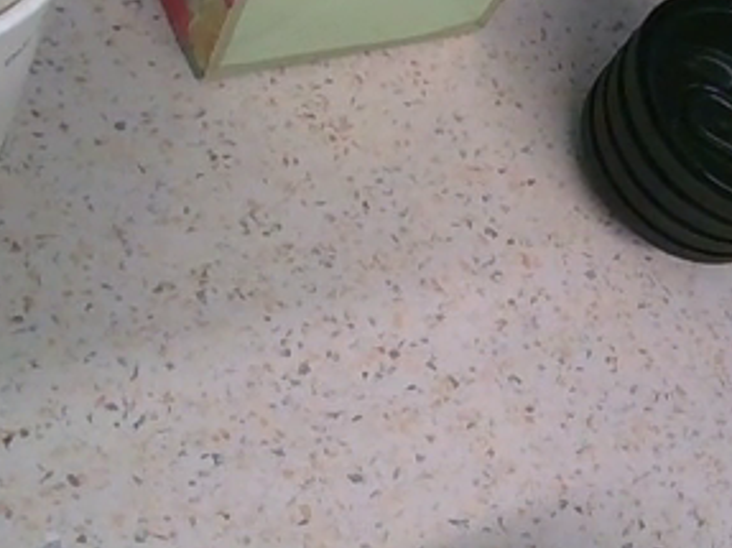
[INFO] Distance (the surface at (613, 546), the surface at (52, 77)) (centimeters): 22.2
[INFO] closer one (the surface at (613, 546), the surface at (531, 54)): surface at (613, 546)
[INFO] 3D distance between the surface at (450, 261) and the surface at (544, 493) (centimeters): 8.1
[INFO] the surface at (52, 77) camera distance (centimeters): 30.5
